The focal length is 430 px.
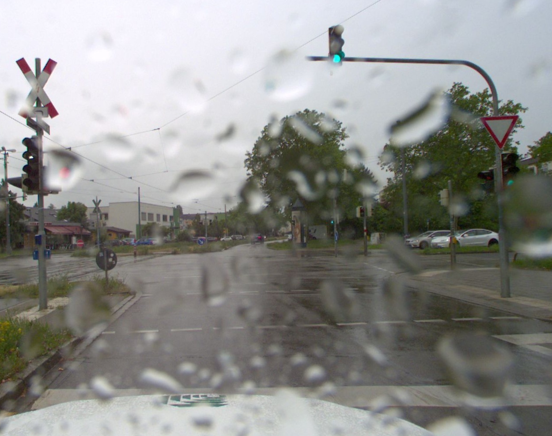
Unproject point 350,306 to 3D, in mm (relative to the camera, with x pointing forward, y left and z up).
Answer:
(9229, -1407, -1795)

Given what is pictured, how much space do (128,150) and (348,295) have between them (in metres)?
6.12

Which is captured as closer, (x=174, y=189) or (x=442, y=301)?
(x=442, y=301)

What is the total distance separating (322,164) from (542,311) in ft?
136

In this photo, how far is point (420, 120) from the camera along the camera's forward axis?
11081mm

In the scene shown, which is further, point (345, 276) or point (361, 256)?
point (361, 256)

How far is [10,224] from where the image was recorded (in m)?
45.4

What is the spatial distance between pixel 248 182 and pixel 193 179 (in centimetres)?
2038

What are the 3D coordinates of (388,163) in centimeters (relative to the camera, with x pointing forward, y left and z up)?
(4392, -998, 500)

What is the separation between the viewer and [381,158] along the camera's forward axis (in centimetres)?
4406

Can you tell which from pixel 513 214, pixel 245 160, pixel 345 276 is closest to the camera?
pixel 345 276

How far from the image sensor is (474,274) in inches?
587

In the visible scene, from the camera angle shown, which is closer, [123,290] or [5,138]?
[5,138]

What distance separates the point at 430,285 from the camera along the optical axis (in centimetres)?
1269

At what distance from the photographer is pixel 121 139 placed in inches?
354

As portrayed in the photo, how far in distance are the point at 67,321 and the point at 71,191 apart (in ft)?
11.3

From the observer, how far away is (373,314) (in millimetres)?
8272

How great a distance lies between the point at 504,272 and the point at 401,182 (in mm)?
33266

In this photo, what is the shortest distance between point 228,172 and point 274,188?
1541cm

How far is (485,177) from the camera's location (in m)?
44.7

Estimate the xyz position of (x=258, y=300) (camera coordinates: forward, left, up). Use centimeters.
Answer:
(954, 45, -180)

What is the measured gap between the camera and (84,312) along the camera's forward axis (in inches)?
301

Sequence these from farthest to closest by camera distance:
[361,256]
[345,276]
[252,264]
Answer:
[361,256]
[252,264]
[345,276]
